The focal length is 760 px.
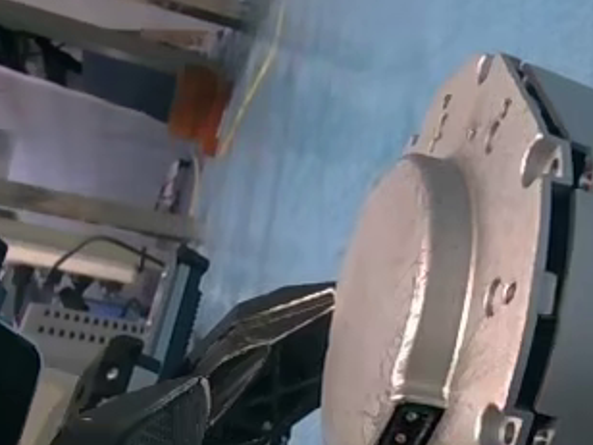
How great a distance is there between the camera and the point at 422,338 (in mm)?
105

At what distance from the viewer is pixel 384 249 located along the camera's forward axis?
122 millimetres

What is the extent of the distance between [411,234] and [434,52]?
0.191 metres

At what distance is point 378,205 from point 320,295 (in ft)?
0.095

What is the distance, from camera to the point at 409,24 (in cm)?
32.8

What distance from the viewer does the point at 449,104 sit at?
0.137m

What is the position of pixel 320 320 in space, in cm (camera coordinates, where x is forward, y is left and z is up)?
(14.7, -0.5, -1.9)

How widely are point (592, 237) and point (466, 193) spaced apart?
0.025 meters

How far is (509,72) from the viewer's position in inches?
4.52

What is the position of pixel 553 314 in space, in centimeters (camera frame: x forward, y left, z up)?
(9.0, -3.1, -1.1)

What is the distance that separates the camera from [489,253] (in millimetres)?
102

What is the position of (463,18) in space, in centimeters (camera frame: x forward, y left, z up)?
(26.6, -5.7, 6.9)

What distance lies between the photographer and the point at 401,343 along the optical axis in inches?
4.22

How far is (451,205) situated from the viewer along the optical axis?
4.35 inches

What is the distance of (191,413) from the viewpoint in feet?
0.305
